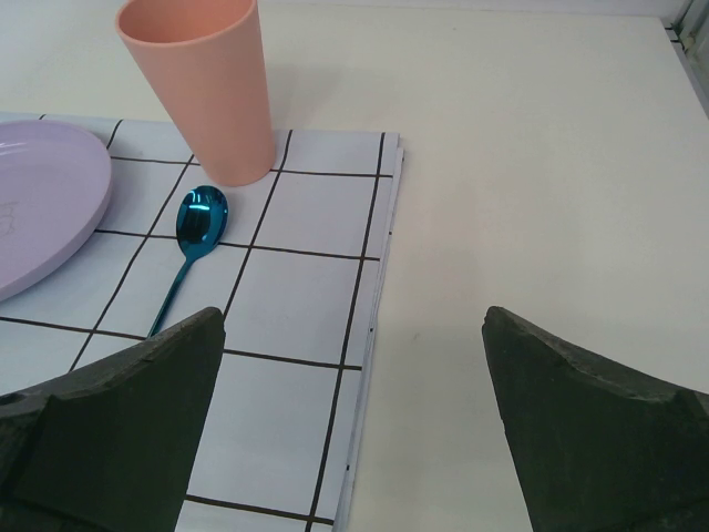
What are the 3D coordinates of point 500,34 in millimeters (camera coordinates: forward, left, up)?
(494, -164, 266)

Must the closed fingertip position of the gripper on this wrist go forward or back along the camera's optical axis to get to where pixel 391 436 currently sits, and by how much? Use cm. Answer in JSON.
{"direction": "forward", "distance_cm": 8.9}

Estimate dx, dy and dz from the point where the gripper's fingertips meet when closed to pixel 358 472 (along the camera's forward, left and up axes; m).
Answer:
(0.079, -0.002, -0.093)

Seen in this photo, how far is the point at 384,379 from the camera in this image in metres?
0.26

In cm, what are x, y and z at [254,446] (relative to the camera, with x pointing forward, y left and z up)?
(23.7, 5.7, -9.9)

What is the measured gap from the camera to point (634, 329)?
0.890ft

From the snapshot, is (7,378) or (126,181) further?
(126,181)

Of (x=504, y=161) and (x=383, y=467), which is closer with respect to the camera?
(x=383, y=467)

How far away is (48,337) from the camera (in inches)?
11.06

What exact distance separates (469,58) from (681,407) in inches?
18.64

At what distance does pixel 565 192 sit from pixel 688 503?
0.32 metres

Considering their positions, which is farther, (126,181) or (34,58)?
(34,58)

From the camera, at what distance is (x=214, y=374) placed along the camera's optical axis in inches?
5.48

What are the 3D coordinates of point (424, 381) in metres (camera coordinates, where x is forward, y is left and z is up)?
(0.256, -0.040, -0.069)

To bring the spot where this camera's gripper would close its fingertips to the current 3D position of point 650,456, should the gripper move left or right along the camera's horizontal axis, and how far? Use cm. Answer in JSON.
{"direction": "right", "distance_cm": 4.7}

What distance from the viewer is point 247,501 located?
0.22 m

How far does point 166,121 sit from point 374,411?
0.34m

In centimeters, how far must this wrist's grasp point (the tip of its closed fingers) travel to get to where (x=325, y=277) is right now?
15.3

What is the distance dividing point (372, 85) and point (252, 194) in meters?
0.18

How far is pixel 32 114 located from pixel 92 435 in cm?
48.8

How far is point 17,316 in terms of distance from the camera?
0.29 meters

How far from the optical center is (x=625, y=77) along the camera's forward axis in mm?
436

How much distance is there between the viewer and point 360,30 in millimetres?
508

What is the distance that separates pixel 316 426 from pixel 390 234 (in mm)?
147

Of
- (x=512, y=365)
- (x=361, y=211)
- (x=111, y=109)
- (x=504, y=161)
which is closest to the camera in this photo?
(x=512, y=365)

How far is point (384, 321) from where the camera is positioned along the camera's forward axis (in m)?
0.28

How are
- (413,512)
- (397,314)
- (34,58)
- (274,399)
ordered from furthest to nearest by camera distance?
(34,58) → (397,314) → (274,399) → (413,512)
